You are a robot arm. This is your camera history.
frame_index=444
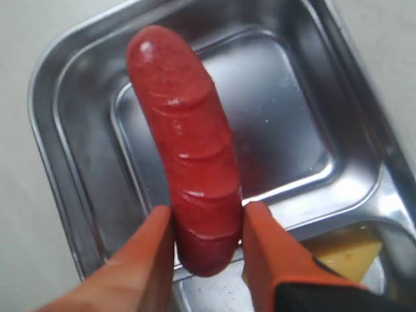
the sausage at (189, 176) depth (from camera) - 10cm
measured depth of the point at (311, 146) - 19cm
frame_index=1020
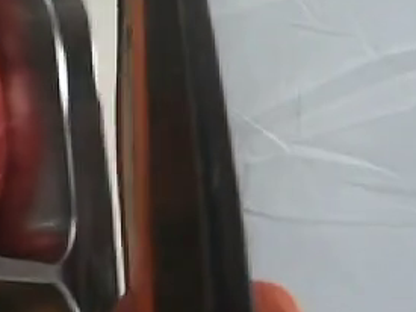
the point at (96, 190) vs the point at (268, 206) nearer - the point at (96, 190)
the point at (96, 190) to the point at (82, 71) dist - 5cm
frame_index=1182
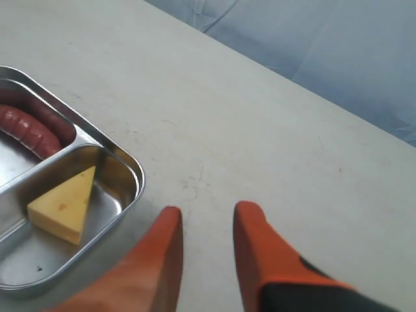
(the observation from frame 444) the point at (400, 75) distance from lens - 19cm
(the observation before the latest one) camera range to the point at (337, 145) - 71cm
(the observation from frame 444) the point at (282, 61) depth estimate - 20cm
